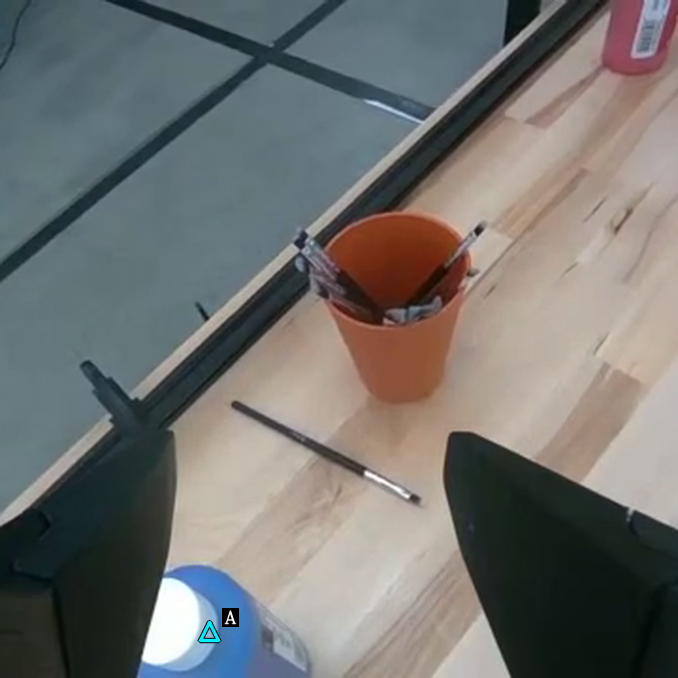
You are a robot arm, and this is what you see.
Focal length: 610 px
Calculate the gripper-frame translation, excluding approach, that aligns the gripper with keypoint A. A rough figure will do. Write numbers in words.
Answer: left by one inch / down by four inches
